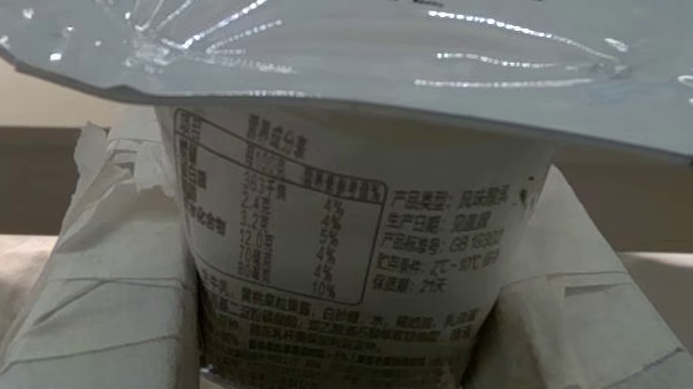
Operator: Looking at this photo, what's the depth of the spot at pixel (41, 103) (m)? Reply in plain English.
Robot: 0.386m or so.
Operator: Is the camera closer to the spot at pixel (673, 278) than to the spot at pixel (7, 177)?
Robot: no
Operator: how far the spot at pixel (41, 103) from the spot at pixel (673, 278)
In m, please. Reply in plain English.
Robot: Close to 0.559m.
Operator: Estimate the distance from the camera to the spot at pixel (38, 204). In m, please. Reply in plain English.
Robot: I'd say 0.416m.
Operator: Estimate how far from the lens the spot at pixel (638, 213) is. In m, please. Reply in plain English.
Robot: It's roughly 0.443m from the lens.
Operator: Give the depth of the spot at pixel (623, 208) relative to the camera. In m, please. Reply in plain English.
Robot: Approximately 0.439m.
